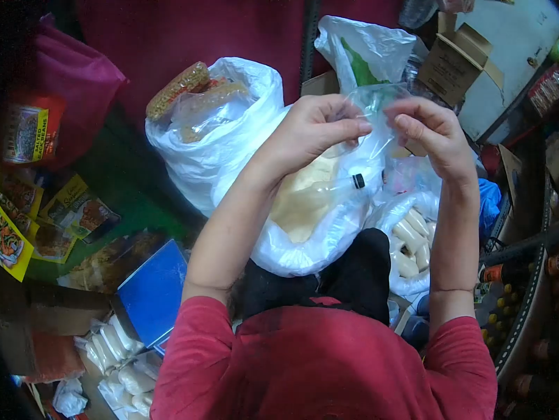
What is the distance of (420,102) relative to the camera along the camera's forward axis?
0.546 ft

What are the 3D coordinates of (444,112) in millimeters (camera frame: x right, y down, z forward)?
(166, -104, 155)

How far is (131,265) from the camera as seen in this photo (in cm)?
59.7

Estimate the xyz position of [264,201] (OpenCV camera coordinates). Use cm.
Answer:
(-1.8, -1.0, 24.5)

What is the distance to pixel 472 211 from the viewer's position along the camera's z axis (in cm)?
18.5

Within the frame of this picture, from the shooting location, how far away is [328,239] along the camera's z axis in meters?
0.389

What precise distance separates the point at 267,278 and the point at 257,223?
0.283 metres

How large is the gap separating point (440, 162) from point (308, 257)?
0.261 metres

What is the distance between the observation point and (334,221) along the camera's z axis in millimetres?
419

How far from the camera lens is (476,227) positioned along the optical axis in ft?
0.638

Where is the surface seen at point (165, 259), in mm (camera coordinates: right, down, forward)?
(-367, 152, 601)

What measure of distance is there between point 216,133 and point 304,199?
248 millimetres

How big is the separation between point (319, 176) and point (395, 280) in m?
0.411

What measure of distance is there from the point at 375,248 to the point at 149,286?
0.727 m

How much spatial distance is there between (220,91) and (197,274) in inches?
16.50

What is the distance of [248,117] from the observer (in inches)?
15.53

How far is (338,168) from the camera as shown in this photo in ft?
1.528

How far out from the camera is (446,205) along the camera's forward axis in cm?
21.6

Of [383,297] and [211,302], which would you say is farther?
[383,297]
